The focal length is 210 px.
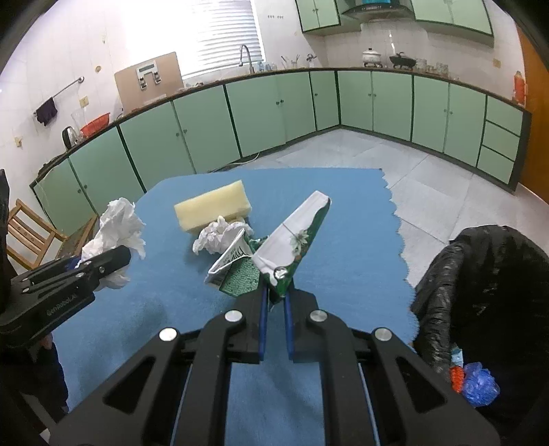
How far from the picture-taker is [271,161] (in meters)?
1.767

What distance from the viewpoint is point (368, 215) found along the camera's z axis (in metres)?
0.283

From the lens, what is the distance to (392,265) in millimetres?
212

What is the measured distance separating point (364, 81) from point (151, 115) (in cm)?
198.8

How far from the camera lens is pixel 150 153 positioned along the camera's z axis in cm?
127.8

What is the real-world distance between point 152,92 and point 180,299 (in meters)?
1.721

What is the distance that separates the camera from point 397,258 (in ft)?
0.710

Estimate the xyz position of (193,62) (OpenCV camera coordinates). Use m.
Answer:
(-0.800, -1.561, 1.467)

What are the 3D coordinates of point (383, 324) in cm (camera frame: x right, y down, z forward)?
(10.1, 9.5, 16.6)

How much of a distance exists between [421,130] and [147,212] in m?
2.133

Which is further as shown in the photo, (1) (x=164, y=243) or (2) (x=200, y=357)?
(1) (x=164, y=243)

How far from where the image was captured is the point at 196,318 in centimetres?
20.4

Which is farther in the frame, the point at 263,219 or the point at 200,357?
the point at 263,219

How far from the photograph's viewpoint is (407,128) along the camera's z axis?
1593mm

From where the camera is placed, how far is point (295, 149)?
6.235 ft

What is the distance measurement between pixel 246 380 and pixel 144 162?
1588 millimetres

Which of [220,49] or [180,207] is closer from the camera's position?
[180,207]

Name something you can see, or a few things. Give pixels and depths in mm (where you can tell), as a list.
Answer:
- flattened green carton [292, 240]: 111 mm
- black bin bag [480, 292]
- sponge [209, 206]: 245 mm
